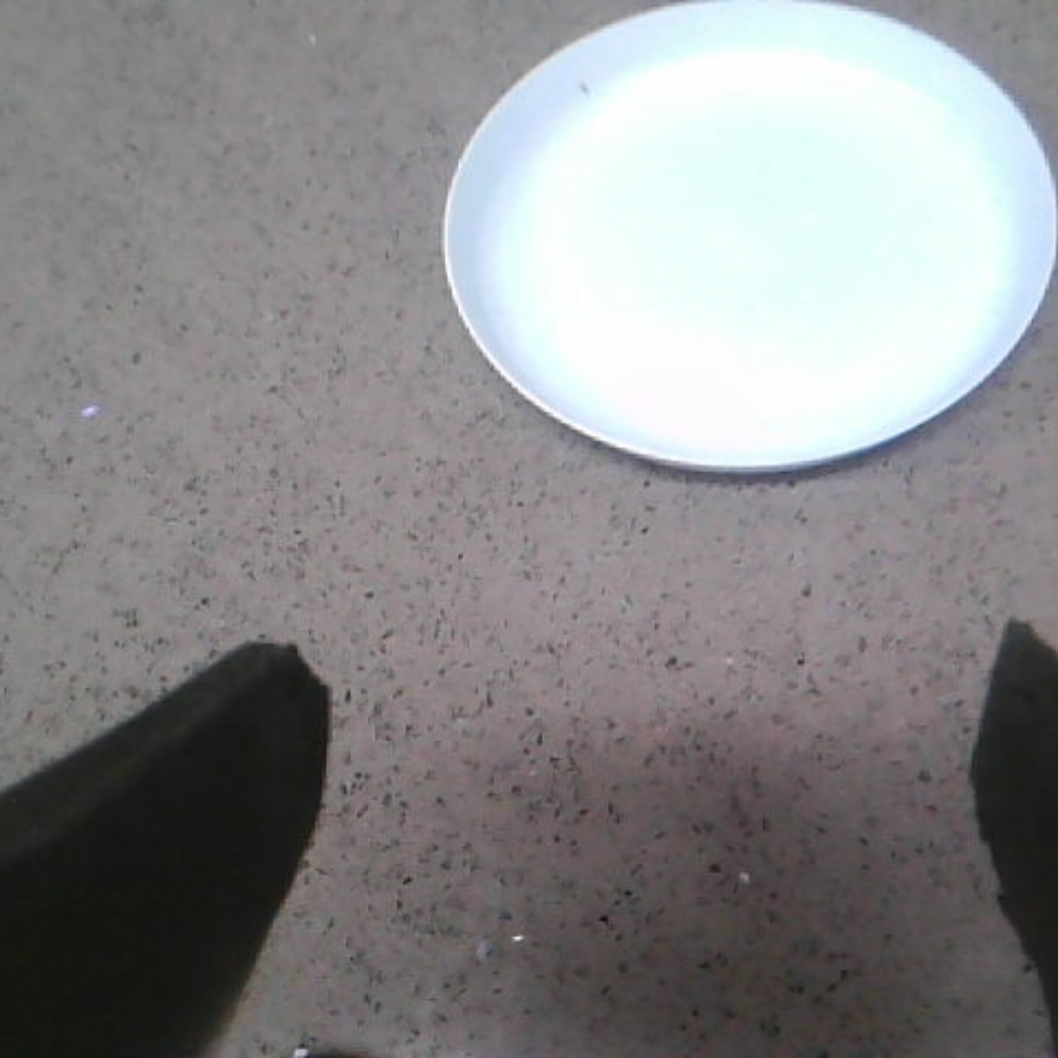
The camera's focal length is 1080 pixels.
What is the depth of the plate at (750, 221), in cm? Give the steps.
True size ≈ 18.1 cm
Edge pixels: (444, 236), (1056, 236)
Size in pixels = 1056 - 444 = 612 px
Depth = focal length * true size / size in pixels = 1080 * 18.1 / 612 = 31.9 cm
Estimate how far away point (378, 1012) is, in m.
0.249
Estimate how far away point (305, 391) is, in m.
0.330
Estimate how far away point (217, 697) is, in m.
0.092
